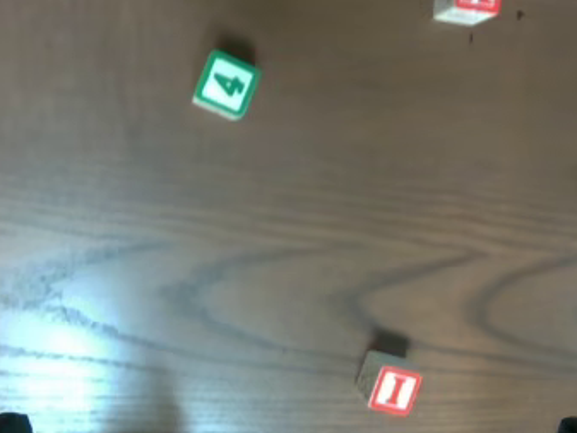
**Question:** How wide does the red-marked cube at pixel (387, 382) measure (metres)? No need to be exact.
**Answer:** Probably around 0.04 metres.

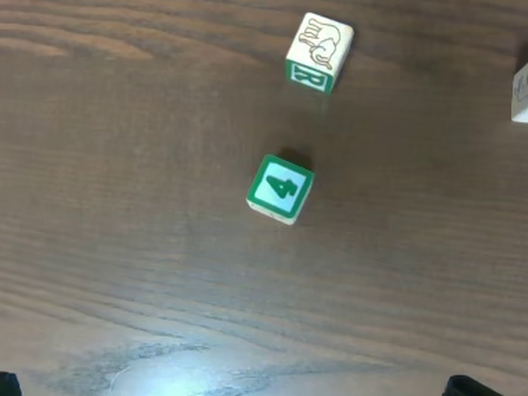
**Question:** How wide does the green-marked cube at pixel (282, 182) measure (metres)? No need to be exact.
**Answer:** Probably around 0.03 metres.

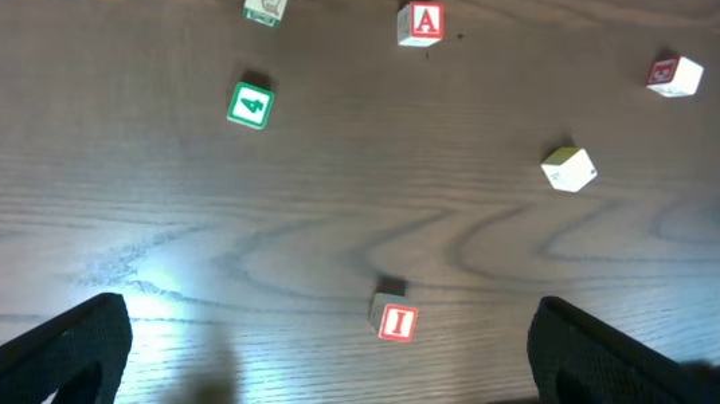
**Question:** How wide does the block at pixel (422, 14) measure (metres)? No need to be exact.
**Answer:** Probably around 0.04 metres.

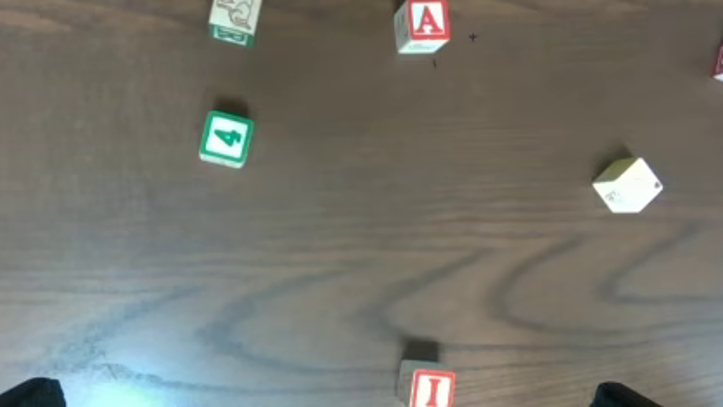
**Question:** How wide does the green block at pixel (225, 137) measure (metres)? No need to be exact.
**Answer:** Probably around 0.03 metres.

